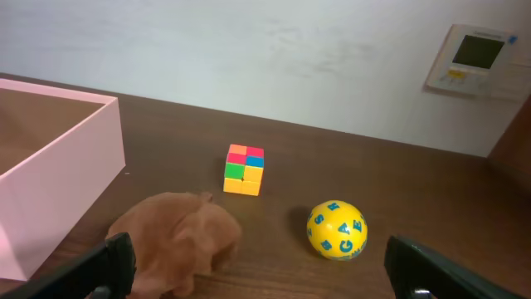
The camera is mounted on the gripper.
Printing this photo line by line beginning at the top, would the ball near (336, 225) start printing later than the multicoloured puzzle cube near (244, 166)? yes
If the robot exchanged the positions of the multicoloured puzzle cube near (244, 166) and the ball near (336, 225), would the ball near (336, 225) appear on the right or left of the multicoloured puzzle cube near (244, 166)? left
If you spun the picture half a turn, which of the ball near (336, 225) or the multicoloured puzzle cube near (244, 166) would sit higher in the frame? the ball
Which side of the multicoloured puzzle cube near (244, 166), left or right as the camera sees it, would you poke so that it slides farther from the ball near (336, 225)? right
